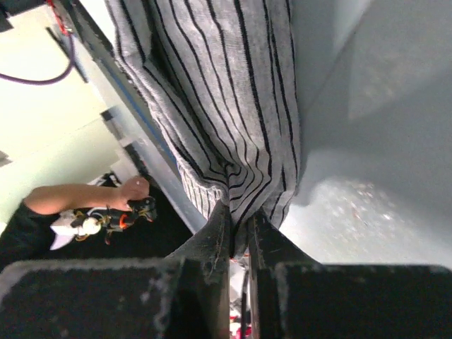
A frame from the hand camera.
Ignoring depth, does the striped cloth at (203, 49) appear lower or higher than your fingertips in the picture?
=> Higher.
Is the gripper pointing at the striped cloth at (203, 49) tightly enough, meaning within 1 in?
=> No.
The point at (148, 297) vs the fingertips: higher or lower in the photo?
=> Lower.
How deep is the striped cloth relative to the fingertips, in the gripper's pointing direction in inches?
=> Around 0.5 in.
